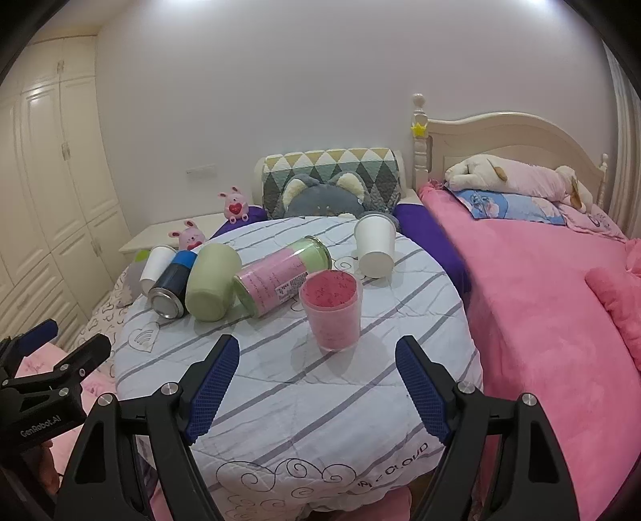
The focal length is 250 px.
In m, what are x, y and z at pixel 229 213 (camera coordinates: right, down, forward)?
(-0.376, -0.263, 1.003)

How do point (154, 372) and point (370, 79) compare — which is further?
point (370, 79)

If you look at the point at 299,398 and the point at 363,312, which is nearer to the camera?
the point at 299,398

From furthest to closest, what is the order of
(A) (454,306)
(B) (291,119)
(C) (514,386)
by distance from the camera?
(B) (291,119) → (C) (514,386) → (A) (454,306)

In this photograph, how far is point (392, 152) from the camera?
1.06 m

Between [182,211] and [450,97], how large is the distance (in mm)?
1800

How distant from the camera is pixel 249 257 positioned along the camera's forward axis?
45.5 cm

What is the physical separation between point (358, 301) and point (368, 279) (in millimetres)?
131

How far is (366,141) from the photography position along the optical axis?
1121mm

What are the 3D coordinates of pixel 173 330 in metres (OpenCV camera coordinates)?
(-0.204, 0.081, 0.305)

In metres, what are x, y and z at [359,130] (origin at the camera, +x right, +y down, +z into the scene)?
(0.222, -0.729, 1.089)

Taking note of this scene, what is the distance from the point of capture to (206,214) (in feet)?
4.93

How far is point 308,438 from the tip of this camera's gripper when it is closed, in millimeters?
117

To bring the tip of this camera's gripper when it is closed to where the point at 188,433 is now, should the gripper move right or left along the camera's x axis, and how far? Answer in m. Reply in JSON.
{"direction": "left", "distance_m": 0.041}

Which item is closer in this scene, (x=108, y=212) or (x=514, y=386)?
(x=514, y=386)

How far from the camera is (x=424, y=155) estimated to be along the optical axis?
1071 millimetres

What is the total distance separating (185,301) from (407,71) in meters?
1.33

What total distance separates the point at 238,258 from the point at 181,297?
0.351ft

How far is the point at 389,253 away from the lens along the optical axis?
33.6 cm

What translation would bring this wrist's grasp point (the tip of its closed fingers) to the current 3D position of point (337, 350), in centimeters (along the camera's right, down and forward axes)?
(2.2, 4.6, 13.0)

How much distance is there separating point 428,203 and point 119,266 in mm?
2224

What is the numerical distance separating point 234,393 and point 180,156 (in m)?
1.56

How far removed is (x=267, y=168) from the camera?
1130 millimetres

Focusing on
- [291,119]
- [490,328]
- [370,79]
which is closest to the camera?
[490,328]

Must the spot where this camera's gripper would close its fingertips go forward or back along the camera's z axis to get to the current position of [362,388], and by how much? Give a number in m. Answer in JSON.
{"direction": "forward", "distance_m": 0.086}

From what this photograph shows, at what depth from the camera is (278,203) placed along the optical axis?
43.97 inches

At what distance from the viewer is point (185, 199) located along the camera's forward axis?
144.9 cm
